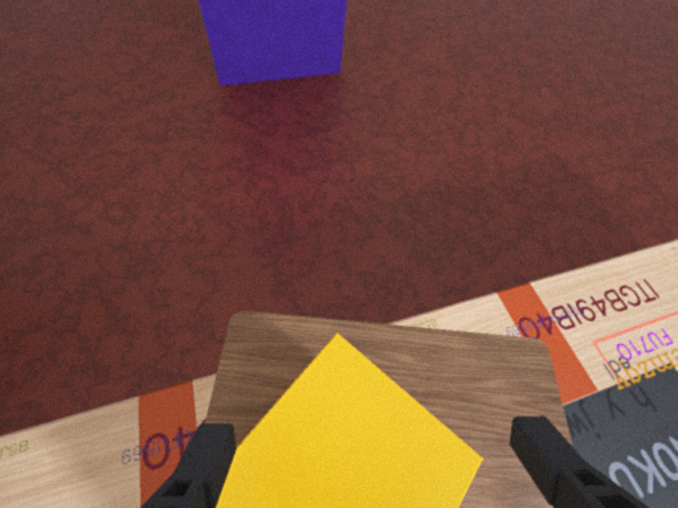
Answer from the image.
> Which is nearer to us in this shot, the box near (348, 445) or pixel (241, 77)?
Between the box near (348, 445) and pixel (241, 77), the one closer to the camera is the box near (348, 445).
> Please tell me the depth of pixel (613, 363) as seen from the camera. No need to be exact.
The picture puts pixel (613, 363) at a depth of 0.3 meters.
> What's the range from the camera to pixel (138, 390)? No need to be exact.
From the viewpoint of this photo, pixel (138, 390) is 0.8 meters away.
